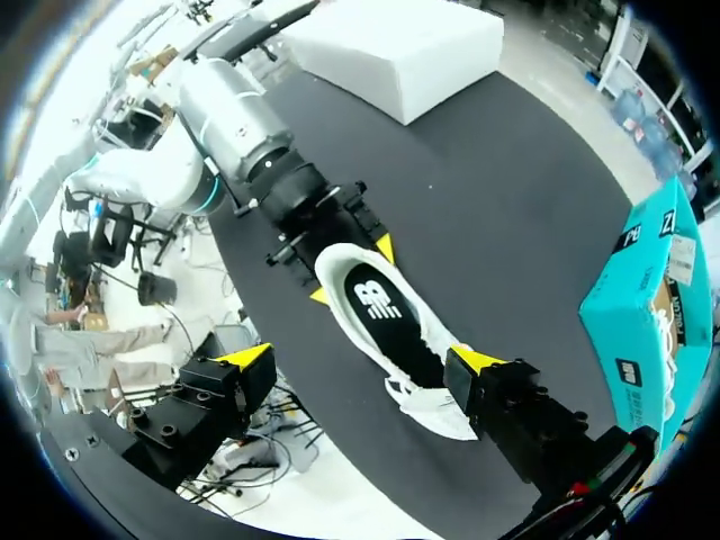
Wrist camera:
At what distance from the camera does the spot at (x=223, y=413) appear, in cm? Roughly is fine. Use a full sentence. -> The range from the camera to the spot at (x=223, y=413) is 6 centimeters.
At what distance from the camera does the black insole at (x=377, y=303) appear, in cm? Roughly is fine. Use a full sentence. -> The range from the camera to the black insole at (x=377, y=303) is 27 centimeters.
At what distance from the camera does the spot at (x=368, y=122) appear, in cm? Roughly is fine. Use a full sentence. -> The range from the camera to the spot at (x=368, y=122) is 37 centimeters.
